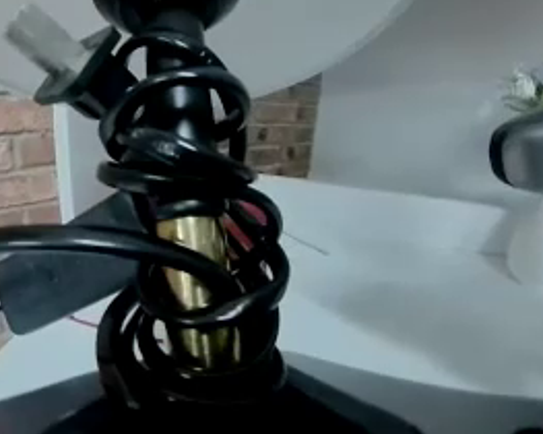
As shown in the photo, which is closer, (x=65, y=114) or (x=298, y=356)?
(x=65, y=114)

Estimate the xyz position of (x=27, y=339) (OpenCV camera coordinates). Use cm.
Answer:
(-19.7, 10.9, 20.4)

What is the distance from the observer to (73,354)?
20.7 cm

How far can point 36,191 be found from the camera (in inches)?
15.98

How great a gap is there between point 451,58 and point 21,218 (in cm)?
102.4

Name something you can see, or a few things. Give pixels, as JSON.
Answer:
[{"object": "cord-wrapped stem", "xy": [201, 277]}]

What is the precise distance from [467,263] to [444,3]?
2.259ft

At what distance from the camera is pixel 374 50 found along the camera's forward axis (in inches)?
32.32

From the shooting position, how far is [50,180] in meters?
0.420

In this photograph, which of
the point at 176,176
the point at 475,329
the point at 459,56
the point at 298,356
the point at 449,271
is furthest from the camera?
the point at 459,56

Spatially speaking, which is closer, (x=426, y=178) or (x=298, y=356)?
(x=298, y=356)

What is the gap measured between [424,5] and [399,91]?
0.817 feet

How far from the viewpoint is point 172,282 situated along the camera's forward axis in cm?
8.3

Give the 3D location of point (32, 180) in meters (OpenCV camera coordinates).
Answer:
(-0.371, -0.052, 0.395)

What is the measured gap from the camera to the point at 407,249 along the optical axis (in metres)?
0.467

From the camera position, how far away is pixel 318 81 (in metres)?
0.926

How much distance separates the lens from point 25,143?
369 millimetres

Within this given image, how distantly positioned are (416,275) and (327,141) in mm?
656
